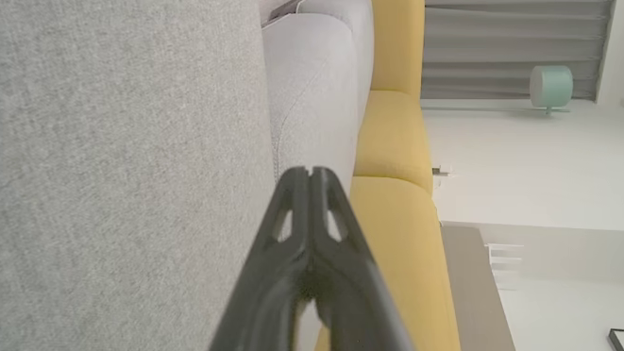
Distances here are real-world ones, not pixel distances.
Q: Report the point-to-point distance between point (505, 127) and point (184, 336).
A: Approx. 319.8 cm
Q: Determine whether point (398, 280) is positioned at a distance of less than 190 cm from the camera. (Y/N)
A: Y
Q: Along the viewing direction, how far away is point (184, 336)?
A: Approx. 25.6 cm
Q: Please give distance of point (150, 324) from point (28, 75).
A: Approx. 13.1 cm
